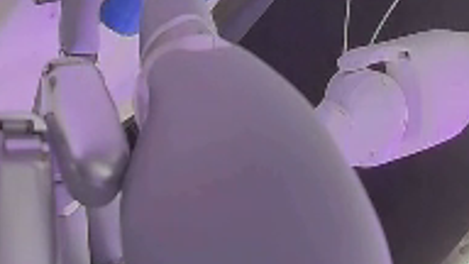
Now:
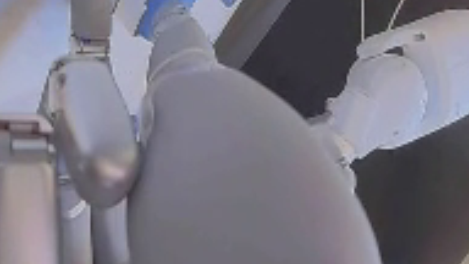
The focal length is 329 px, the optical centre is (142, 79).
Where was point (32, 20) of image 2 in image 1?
out of view
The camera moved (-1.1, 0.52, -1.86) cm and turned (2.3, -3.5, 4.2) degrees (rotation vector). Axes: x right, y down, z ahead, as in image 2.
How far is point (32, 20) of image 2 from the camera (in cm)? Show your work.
Same point in image 1: out of view, so can't triangulate
Depth ≈ 14.3 cm
